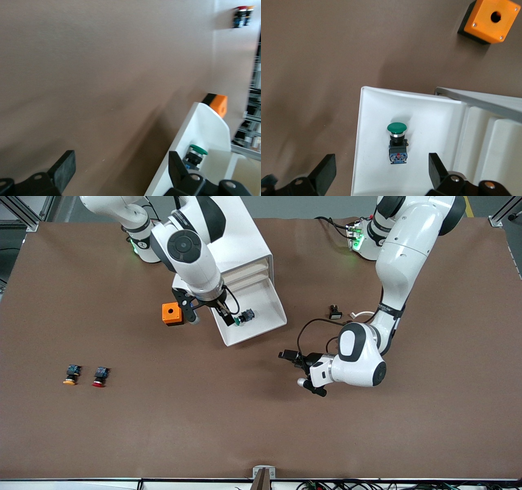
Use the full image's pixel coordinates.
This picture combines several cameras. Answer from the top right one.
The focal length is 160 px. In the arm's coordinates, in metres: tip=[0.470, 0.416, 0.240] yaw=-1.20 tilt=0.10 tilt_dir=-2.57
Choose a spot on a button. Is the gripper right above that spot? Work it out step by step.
Button: pixel (397, 143)
Spot straight below the gripper: (384, 112)
Offset right in the picture: about 0.024 m
Offset up in the picture: about -0.057 m
Picture right, in the arm's axes = (cos(yaw), sin(yaw)) = (cos(-1.20), sin(-1.20)) = (0.362, -0.932)
Picture up, in the arm's axes = (-sin(yaw), cos(yaw)) = (0.932, 0.362)
Move = offset right * picture right + offset up * picture up = 0.024 * (0.362, -0.932) + (-0.057) * (0.932, 0.362) = (-0.044, -0.043) m
New position = tip + move = (0.470, 0.416) + (-0.044, -0.043) = (0.426, 0.373) m
Length of the move = sqrt((-0.044)^2 + (-0.043)^2) = 0.062 m
Lined up (within 0.02 m)? 0.062 >= 0.02, so no
